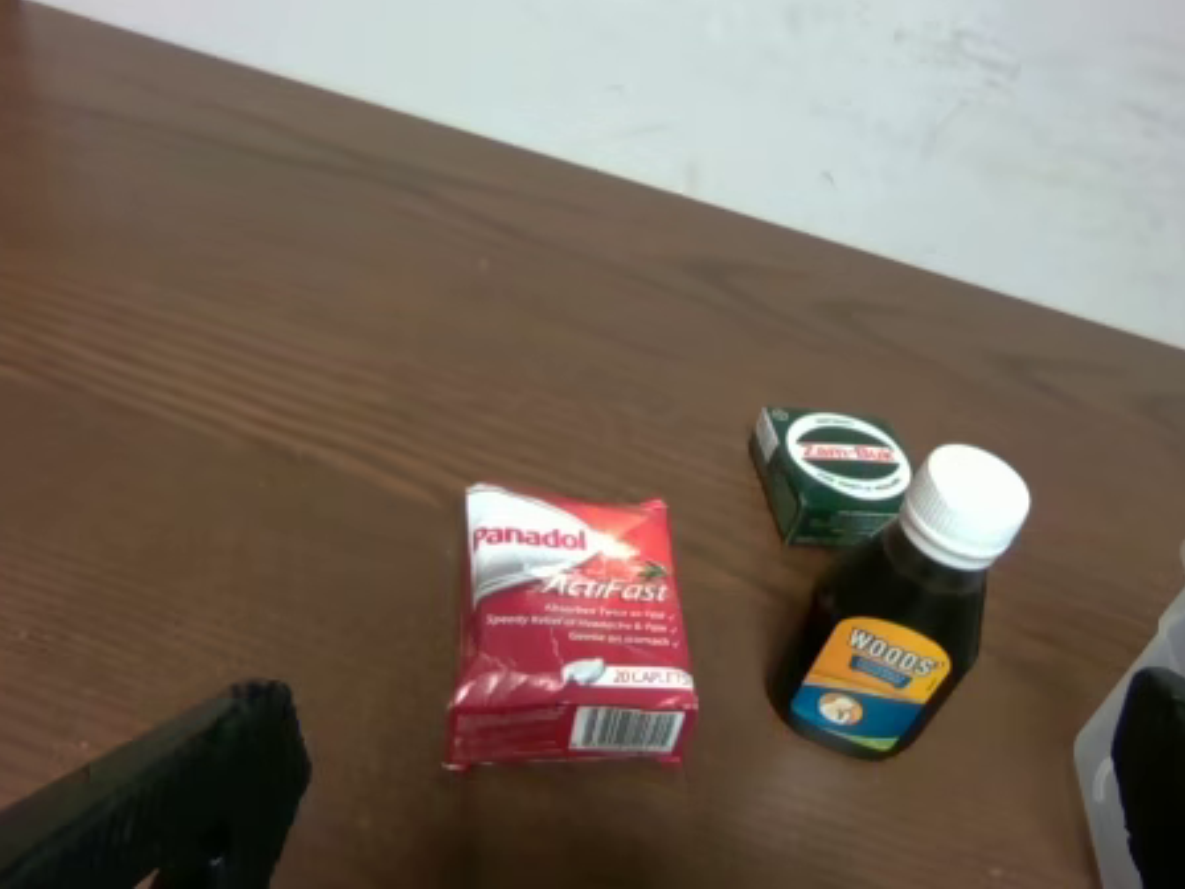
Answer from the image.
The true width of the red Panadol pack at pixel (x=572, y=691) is 66 mm.
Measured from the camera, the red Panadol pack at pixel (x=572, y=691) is 238 mm away.
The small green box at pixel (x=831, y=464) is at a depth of 359 mm.
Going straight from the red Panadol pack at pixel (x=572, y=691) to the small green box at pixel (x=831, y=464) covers 162 mm.
